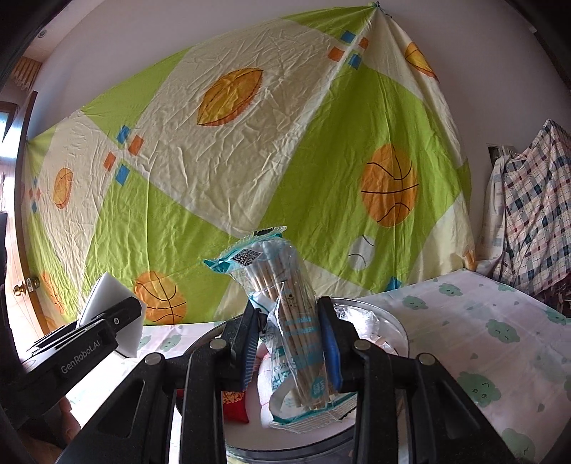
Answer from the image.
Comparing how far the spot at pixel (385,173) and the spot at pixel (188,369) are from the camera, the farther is the spot at pixel (385,173).
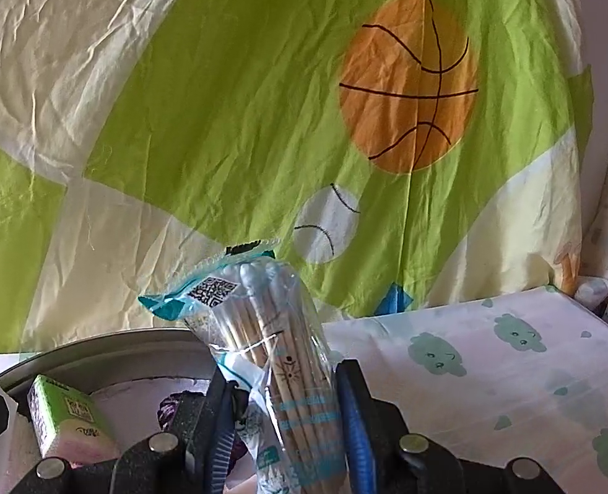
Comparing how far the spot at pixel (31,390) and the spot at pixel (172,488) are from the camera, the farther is the spot at pixel (31,390).
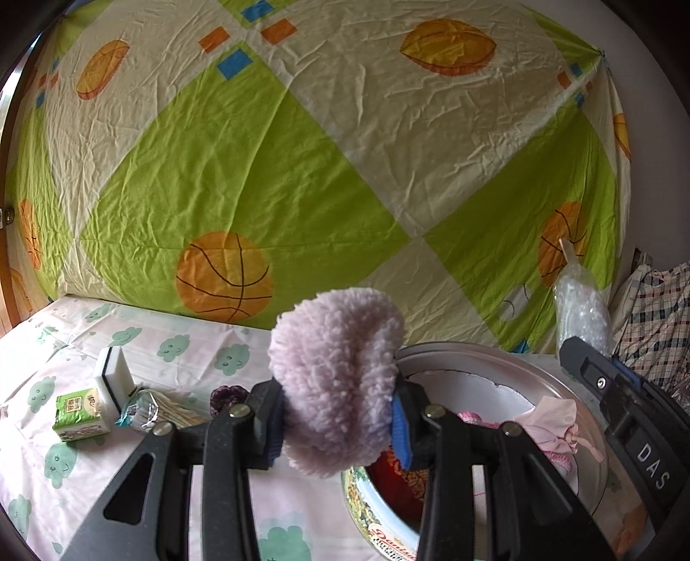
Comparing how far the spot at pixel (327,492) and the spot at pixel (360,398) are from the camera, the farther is the spot at pixel (327,492).
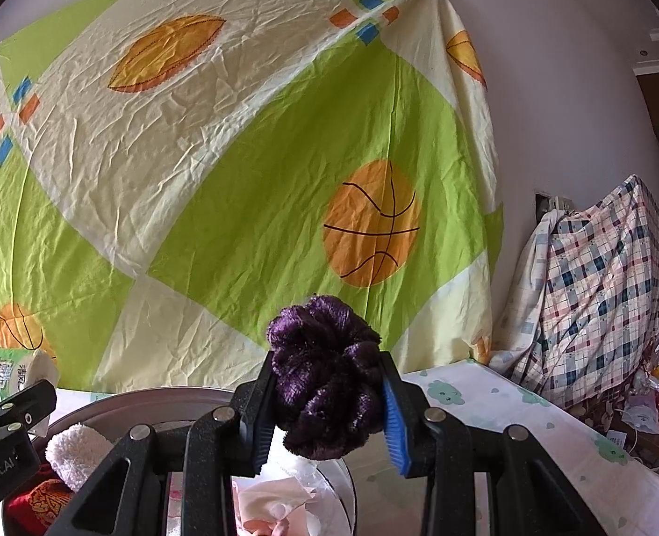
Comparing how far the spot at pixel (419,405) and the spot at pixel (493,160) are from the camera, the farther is the spot at pixel (493,160).
